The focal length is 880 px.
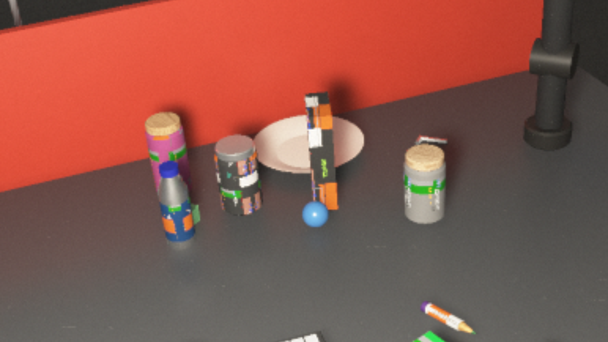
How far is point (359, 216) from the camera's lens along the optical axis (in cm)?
145.1

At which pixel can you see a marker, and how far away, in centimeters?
[444,317], 121.4 centimeters

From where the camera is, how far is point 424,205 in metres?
1.395

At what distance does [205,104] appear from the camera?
170.8cm

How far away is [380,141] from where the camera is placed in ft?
5.412

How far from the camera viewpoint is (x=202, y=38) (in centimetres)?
163.8

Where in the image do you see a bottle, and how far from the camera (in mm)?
(175,207), 1366 mm

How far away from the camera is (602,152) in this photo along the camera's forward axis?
1563 mm

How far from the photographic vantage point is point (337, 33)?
5.661 feet

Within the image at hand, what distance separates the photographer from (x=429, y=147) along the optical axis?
139.6 centimetres
